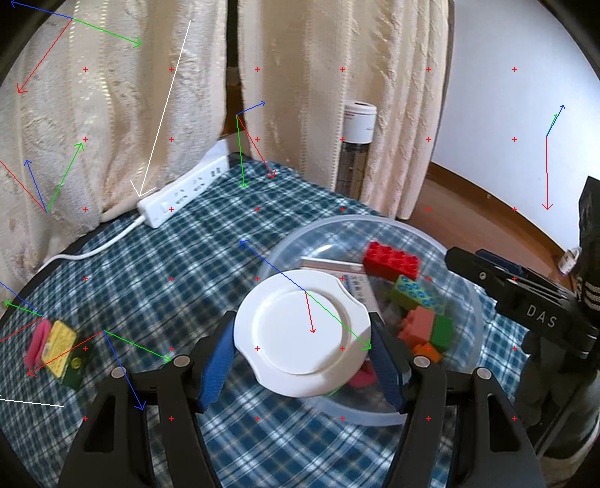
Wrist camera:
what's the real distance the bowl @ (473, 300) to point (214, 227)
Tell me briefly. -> Straight-line distance, the bowl @ (473, 300) to point (214, 227): 0.328 m.
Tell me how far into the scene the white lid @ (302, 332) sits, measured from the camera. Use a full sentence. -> Measured from the camera, the white lid @ (302, 332) is 0.103 m away.
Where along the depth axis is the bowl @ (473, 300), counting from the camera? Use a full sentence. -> From the lens, the bowl @ (473, 300) is about 0.184 m away.
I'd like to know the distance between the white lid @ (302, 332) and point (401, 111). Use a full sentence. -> The estimated distance from point (401, 111) to the white lid @ (302, 332) is 1.042 m.
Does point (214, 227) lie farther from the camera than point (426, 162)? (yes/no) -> No.
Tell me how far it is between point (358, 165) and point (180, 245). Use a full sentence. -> From point (358, 165) to point (180, 245) it is 0.495 m.
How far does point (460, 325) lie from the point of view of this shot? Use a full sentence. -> As far as I can tell, point (460, 325) is 0.193 m from the camera.
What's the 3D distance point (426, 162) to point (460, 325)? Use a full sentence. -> The vector from point (426, 162) to point (460, 325) has a length of 1.274 m.
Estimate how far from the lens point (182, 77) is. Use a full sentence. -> Measured from the camera, point (182, 77) is 0.196 m away.
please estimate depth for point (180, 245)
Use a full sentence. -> Point (180, 245) is at a depth of 0.276 m.
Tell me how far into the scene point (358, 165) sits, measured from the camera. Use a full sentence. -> The estimated depth of point (358, 165) from the camera is 0.582 m.
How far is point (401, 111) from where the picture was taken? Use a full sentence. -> Point (401, 111) appears at a camera distance of 0.788 m.
